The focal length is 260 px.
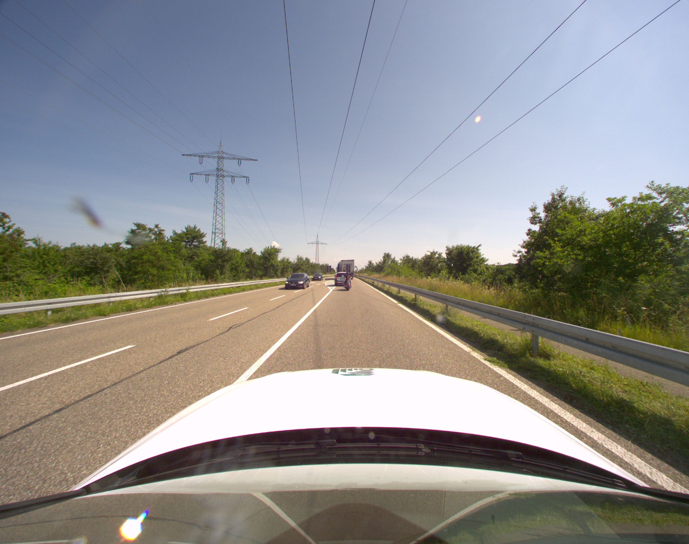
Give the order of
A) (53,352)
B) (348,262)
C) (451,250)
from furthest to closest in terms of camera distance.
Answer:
(348,262), (451,250), (53,352)

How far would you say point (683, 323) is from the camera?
5289 mm

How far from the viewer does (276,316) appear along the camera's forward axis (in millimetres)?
8866

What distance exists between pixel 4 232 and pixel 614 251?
3376 centimetres

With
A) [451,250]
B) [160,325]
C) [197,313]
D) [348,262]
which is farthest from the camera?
[348,262]

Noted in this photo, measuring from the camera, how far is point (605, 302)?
652 cm

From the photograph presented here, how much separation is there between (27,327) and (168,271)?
54.9ft

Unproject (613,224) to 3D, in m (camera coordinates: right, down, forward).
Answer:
(9.37, -1.63, 9.15)

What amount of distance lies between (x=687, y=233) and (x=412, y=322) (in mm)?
8309

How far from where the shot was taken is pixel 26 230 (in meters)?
18.2

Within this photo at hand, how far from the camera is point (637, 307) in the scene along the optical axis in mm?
6542

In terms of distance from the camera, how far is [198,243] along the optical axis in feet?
183

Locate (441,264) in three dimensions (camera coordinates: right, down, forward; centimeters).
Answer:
(1647, -101, 4628)

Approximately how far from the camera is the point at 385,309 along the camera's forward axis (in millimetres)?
10235

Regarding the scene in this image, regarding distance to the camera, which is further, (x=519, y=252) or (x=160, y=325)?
(x=519, y=252)

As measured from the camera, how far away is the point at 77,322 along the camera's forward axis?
8.30 meters

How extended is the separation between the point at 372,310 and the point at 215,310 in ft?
20.9

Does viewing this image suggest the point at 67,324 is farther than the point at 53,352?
Yes

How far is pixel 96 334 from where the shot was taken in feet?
21.6

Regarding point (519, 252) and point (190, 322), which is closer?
point (190, 322)

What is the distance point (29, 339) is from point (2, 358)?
192 centimetres

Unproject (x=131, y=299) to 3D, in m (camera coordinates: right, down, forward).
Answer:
(-9.31, 1.22, 11.01)

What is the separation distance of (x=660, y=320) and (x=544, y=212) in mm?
16013
